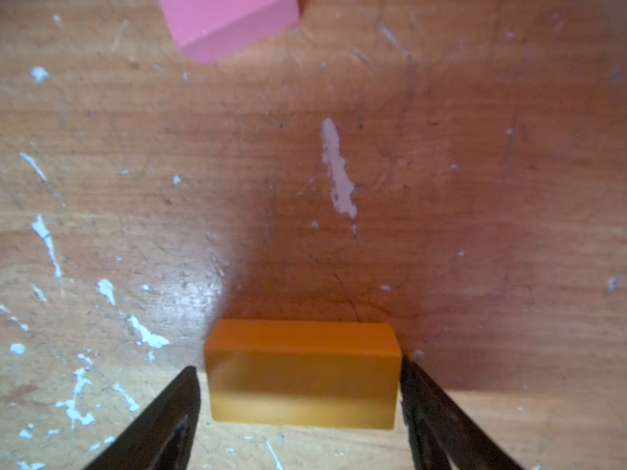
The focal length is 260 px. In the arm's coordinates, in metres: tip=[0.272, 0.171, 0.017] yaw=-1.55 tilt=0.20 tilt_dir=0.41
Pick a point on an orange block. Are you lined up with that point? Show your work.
Orange block: pixel (301, 375)
Where the gripper would land: (303, 381)
Gap right in the picture ≈ 0.000 m
Gap up in the picture ≈ 0.011 m
Picture right, in the arm's axes = (cos(yaw), sin(yaw)) = (cos(-1.55), sin(-1.55)) = (0.021, -1.000)
Picture up, in the arm's axes = (-sin(yaw), cos(yaw)) = (1.000, 0.021)
Move = gap right · picture right + gap up · picture up = 0.000 · (0.021, -1.000) + 0.011 · (1.000, 0.021) = (0.011, 0.000) m
Target = tip + move = (0.272, 0.171) + (0.011, 0.000) = (0.283, 0.171) m
Distance to move = √(0.011² + 0.000²) = 0.011 m
Lined up (within 0.02 m)? 0.011 < 0.02, so yes
